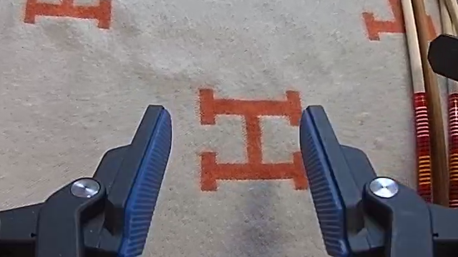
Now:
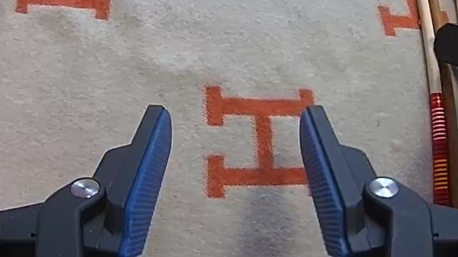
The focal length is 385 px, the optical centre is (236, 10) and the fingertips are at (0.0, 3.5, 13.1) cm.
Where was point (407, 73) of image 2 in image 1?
[390, 74]
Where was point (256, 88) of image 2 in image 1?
[245, 90]
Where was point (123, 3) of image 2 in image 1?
[122, 14]
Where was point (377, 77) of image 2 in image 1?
[360, 78]
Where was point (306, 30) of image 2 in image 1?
[292, 36]
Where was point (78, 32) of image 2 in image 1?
[81, 41]
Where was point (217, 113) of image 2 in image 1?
[210, 113]
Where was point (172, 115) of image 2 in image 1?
[171, 115]
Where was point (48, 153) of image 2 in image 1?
[55, 150]
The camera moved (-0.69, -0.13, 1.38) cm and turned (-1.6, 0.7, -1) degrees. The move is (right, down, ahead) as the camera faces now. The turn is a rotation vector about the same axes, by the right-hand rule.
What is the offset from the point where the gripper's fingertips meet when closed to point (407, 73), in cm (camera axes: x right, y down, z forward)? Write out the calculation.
Match in image 1: (390, 74)
Lens distortion: too large to triangulate
Depth ≈ 17.0 cm
Right of the camera ≈ 8.2 cm
Down from the camera ≈ 3.0 cm
Offset = (right, down, depth) - fingertips = (8.2, 3.0, 17.0) - (0.0, 3.5, 13.1) = (8.2, -0.5, 3.9) cm
Between the fingers? no
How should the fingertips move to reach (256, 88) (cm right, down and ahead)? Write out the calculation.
Match in image 1: (245, 90)
Lens distortion: small
Corrected for the turn = (245, 90) rotated by (1.6, -0.7, 1) degrees = (239, 79)
Disparity in x = 239 - 256 = -17 px
Pixels from centre = 239 - 236 = 3 px
Depth = (focal length * move right - pixels from centre * move ahead) / disparity = (385 * (-0.69) - 3 * 1.38) / (-17) = (-265.65 - 4.14) / (-17) = -269.79 / (-17) = 15.9 cm
Right of the camera = (x - centre x) * depth / focal length = (256 - 236) * 15.9 / 385 = 0.8 cm
Down from the camera = (y - centre y) * depth / focal length = (88 - 10) * 15.9 / 385 = 3.2 cm
Offset = (right, down, depth) - fingertips = (0.8, 3.2, 15.9) - (0.0, 3.5, 13.1) = (0.8, -0.3, 2.8) cm
Between the fingers? no
